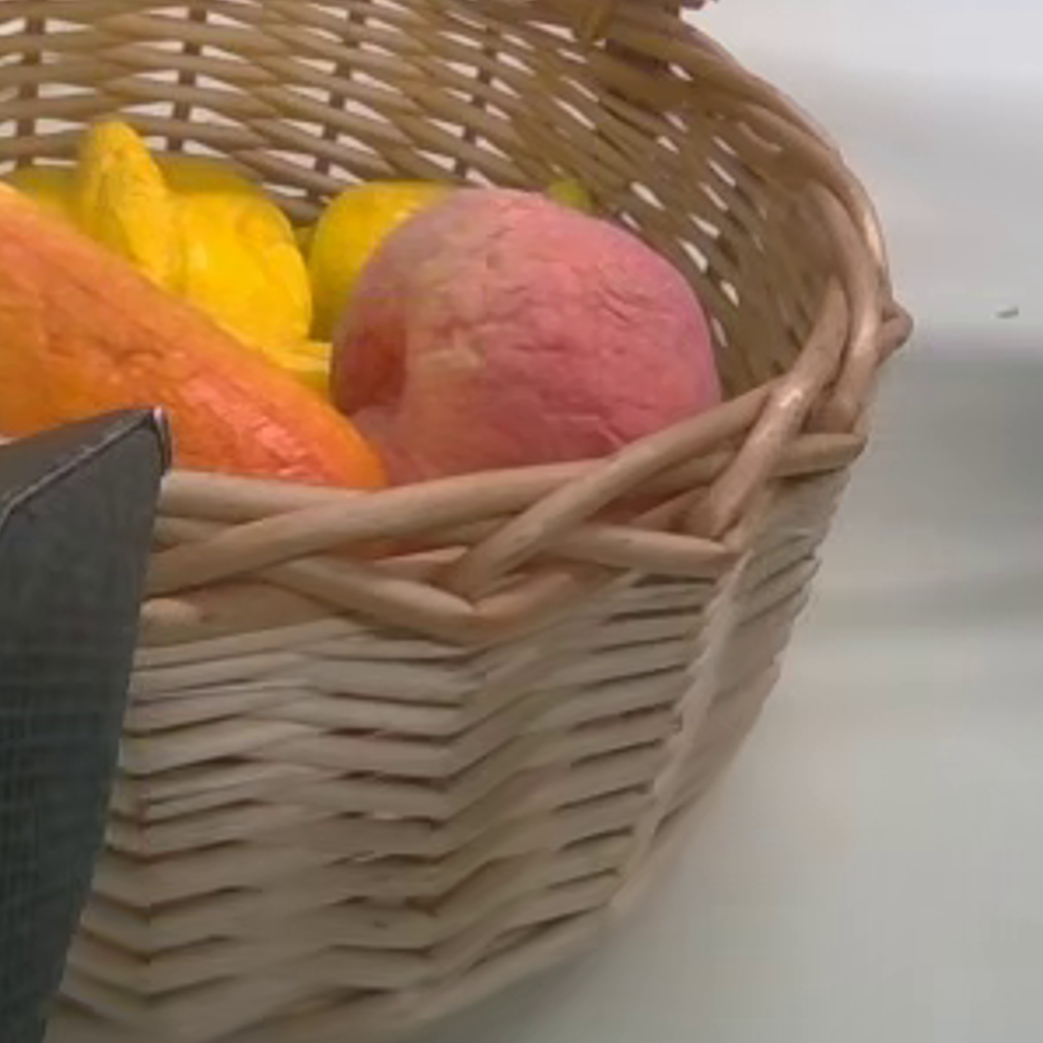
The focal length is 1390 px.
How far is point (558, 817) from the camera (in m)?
0.178
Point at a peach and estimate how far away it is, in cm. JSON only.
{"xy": [519, 330], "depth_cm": 19.8}
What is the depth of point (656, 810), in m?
0.195
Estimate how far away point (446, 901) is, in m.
0.176
